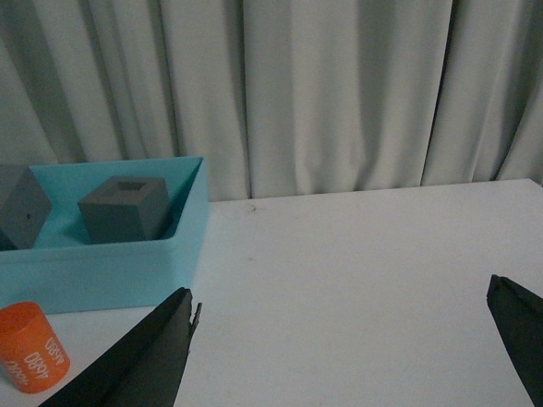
If you swept your gaze across the photo from one side edge to the other, which edge, left or right, should you start from to reach the blue box at x=99, y=284 as late as possible? Return JSON.

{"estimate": "right"}

If the two vertical halves of the frame changed places, would the blue box at x=99, y=284 be found to the right of the centre line? Return JSON.

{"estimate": "yes"}

